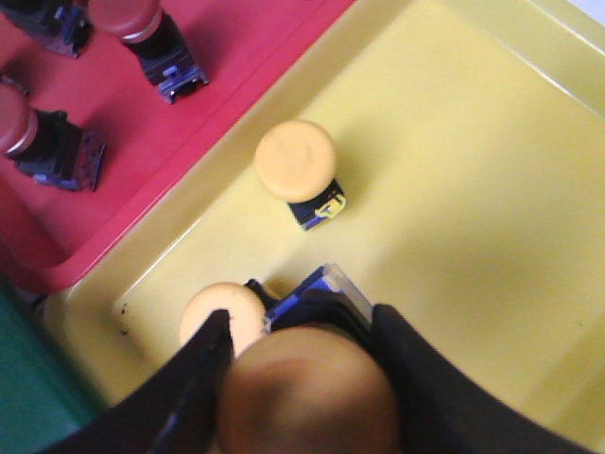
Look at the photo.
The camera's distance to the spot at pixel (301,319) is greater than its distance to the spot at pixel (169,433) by 5.0 cm.
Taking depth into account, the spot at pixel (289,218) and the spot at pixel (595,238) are 16.6 cm apart.
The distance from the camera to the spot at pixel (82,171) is 28.8 cm.
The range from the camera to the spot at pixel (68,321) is 25.3 cm.
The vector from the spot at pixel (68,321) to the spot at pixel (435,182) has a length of 21.8 cm.
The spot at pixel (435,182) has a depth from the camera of 27.0 cm.
